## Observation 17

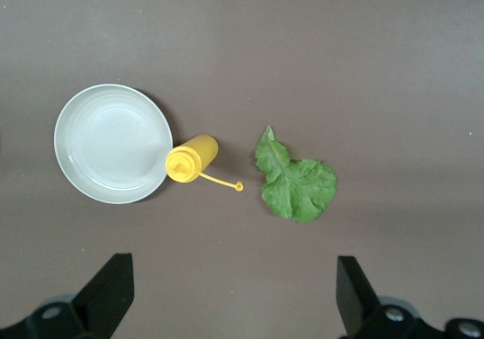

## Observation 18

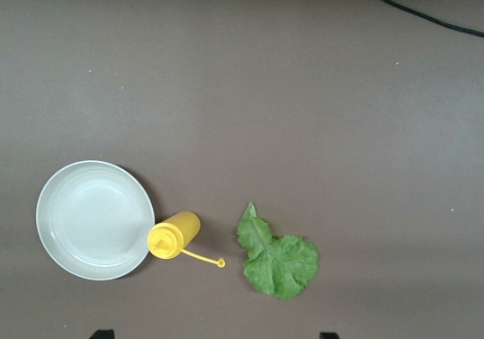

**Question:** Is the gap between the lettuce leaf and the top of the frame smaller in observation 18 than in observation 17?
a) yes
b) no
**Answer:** b) no

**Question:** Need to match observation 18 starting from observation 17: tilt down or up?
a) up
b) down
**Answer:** a) up

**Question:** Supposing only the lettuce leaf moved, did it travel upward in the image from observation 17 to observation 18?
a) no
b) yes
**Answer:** a) no

